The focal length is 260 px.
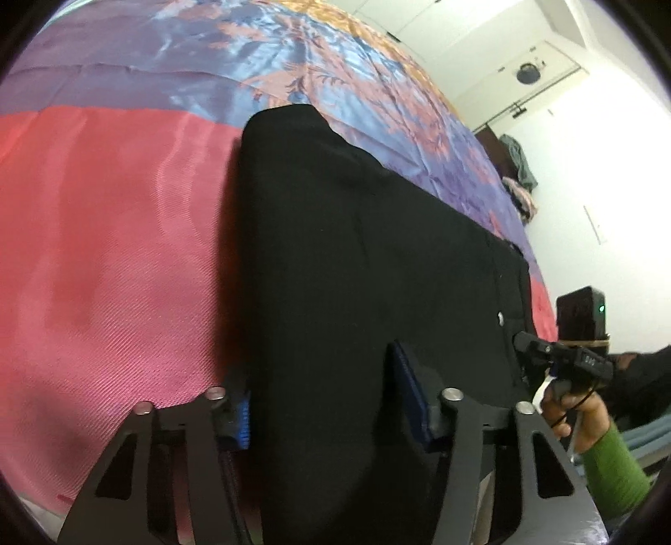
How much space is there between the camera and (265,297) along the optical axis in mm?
90

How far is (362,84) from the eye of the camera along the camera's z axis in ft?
1.091

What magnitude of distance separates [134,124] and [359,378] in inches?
7.56

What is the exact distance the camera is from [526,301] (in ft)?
0.719

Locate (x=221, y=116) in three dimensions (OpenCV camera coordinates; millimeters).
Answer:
(-82, -118, 151)

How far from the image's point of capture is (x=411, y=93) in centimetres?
47.7

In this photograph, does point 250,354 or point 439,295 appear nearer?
point 250,354

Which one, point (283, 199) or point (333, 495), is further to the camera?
point (283, 199)

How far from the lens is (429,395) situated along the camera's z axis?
0.075 m

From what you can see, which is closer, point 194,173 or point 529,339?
point 194,173

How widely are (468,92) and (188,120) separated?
3.469 m

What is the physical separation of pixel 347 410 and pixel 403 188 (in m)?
0.144

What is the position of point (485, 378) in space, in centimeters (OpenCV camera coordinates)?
(10.3, 6.9, 14.4)

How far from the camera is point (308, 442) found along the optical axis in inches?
2.85

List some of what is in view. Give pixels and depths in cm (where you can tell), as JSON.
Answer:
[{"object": "pants", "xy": [368, 268], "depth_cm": 12.0}, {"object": "bedspread", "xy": [105, 234]}]

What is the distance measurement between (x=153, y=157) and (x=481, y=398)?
0.247 m

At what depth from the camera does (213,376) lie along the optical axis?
0.092 meters

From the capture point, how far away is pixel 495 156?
1.594 meters
